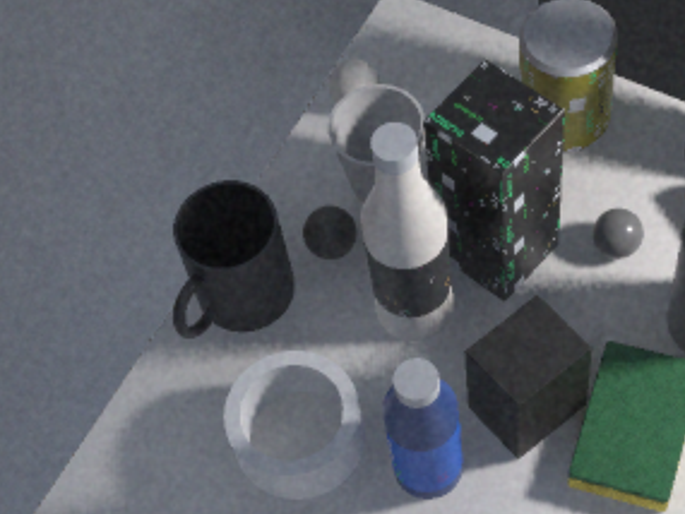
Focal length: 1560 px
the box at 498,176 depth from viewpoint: 105.7 centimetres
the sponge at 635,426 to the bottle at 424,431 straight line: 17.8 centimetres
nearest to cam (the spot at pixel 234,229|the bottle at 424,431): the bottle at 424,431
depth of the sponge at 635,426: 112.2 centimetres
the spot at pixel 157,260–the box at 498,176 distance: 131.0 centimetres
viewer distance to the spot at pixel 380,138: 101.9 centimetres
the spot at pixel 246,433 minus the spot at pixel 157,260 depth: -115.2 centimetres
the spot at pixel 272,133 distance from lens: 240.1 centimetres
